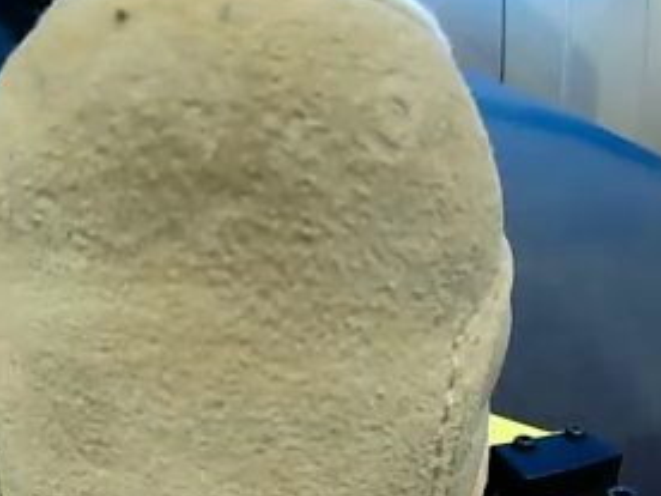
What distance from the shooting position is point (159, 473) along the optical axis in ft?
0.146

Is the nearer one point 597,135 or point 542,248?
point 542,248

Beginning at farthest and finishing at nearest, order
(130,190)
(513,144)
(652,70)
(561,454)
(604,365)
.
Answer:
(652,70), (513,144), (604,365), (561,454), (130,190)

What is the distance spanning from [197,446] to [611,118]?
264.0cm

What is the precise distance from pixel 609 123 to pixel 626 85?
0.700 ft

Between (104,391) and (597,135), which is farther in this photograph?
(597,135)

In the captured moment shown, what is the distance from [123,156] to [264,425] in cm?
2.9

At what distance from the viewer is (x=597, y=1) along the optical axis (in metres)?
1.846

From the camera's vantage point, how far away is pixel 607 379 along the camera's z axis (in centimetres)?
16.4

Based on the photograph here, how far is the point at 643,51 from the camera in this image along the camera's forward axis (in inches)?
78.63

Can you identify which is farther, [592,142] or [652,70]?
[652,70]

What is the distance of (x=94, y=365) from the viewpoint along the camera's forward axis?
1.77 inches

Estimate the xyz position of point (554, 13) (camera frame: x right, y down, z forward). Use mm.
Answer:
(1019, -990, 1899)

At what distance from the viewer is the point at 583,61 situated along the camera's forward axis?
2.004 metres

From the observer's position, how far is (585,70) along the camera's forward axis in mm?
2027

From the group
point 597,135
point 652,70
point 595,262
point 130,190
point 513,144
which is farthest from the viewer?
point 652,70

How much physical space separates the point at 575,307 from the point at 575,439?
15.0cm

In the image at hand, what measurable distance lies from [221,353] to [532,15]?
232.3 cm

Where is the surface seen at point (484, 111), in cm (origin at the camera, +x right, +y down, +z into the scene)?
(18.6, -15.7, 56.6)

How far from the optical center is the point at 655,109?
7.148ft

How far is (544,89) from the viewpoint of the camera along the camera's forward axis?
2097 millimetres

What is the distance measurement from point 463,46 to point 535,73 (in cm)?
35.4

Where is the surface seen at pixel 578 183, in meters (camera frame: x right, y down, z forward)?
(0.193, -0.046, 0.356)
